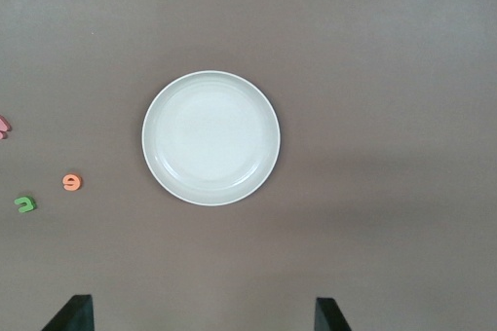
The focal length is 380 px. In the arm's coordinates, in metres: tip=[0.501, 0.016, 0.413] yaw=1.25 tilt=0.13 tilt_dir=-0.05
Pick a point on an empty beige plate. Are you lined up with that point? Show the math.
Empty beige plate: at (211, 138)
Spot straight below the gripper: (212, 142)
Offset right in the image ≈ -0.001 m
Offset up in the image ≈ 0.005 m
Image right, in the arm's axes = (cos(yaw), sin(yaw)) = (cos(1.25), sin(1.25)) = (0.315, 0.949)
Image up, in the arm's axes = (-sin(yaw), cos(yaw)) = (-0.949, 0.315)
Move = offset right * image right + offset up * image up = -0.001 * (0.315, 0.949) + 0.005 * (-0.949, 0.315) = (-0.005, 0.001) m
Target = tip + move = (0.501, 0.016) + (-0.005, 0.001) = (0.496, 0.017) m
Length of the move = sqrt((-0.005)^2 + 0.001^2) = 0.005 m
Lined up (within 0.02 m)? 0.005 < 0.02, so yes
